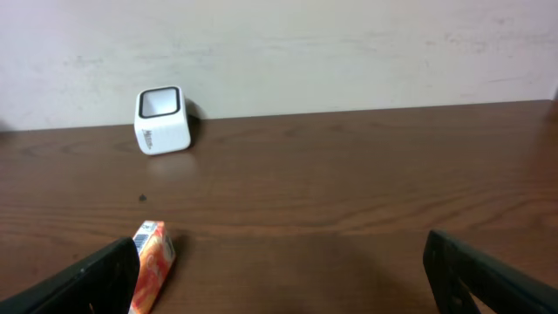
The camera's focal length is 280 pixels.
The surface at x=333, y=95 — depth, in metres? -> approximately 0.570 m
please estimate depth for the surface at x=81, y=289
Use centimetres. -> approximately 6.4 cm
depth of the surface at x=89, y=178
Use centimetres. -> approximately 44.8 cm
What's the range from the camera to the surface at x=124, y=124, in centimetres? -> approximately 62.3 cm
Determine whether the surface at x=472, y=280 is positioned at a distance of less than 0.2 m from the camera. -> yes
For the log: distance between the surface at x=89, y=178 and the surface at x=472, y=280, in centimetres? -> approximately 51.2 cm
